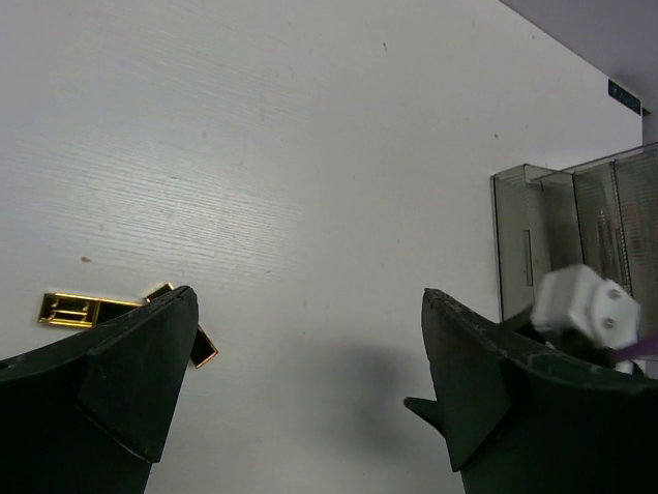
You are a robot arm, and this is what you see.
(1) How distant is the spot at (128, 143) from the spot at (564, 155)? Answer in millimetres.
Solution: 626 mm
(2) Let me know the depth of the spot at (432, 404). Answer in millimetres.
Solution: 324 mm
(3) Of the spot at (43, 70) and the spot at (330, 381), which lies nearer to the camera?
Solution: the spot at (43, 70)
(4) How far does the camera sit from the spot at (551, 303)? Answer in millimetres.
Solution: 234 mm
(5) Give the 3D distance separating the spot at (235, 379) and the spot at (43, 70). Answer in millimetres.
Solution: 304 mm
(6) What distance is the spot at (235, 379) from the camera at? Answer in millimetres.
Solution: 369 mm
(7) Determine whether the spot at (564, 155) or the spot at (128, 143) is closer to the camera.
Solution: the spot at (128, 143)
